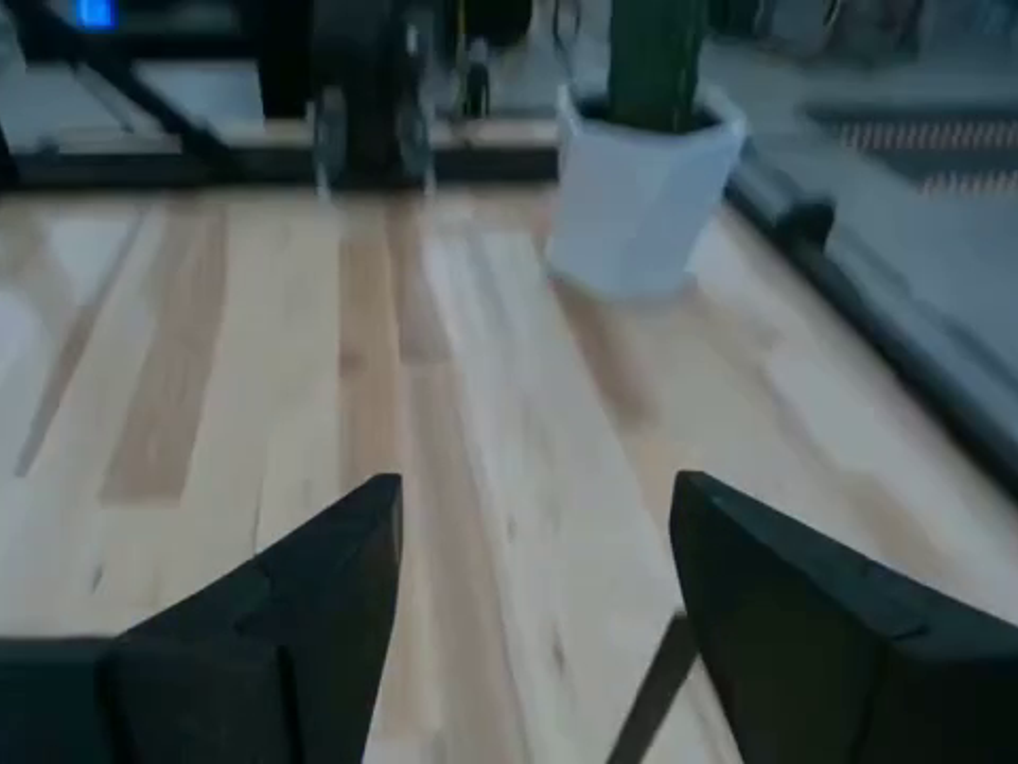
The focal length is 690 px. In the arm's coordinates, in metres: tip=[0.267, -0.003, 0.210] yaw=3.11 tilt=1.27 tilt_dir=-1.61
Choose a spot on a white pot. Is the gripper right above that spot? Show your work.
White pot: pixel (650, 181)
Going straight down, the gripper lands: below the image
Offset right in the image ≈ 0.116 m
Offset up in the image ≈ 0.408 m
Image right, in the arm's axes = (cos(yaw), sin(yaw)) = (cos(3.11), sin(3.11)) = (-1.000, 0.032)
Image up, in the arm's axes = (-sin(yaw), cos(yaw)) = (-0.032, -1.000)
Move = offset right × image right + offset up × image up = 0.116 × (-1.000, 0.032) + 0.408 × (-0.032, -1.000) = (-0.129, -0.404) m
Target = tip + move = (0.267, -0.003) + (-0.129, -0.404) = (0.138, -0.407) m
Length of the move = √((-0.129)² + (-0.404)²) = 0.424 m
Lined up (within 0.02 m)? 0.424 ≥ 0.02, so no
